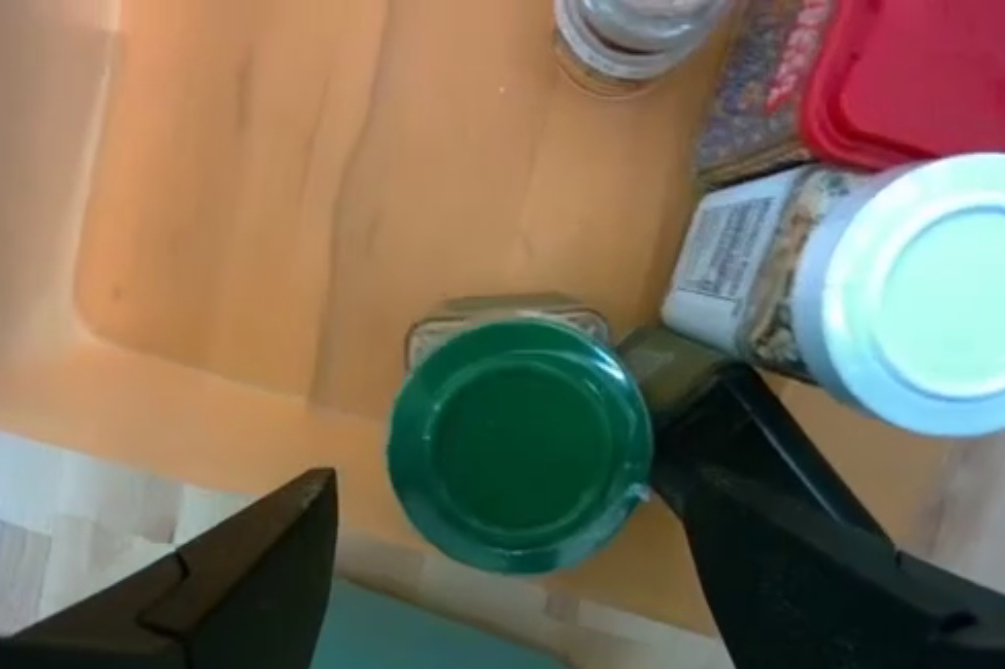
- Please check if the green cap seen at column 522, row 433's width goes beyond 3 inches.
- No
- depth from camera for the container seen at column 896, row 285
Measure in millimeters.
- It's about 102 millimeters away.
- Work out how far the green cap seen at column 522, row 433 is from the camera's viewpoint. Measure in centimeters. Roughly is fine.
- It's about 11 centimeters away.
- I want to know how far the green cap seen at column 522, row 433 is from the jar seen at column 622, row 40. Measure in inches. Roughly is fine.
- Just about 4 inches.
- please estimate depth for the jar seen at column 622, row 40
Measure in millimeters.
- 159 millimeters, roughly.
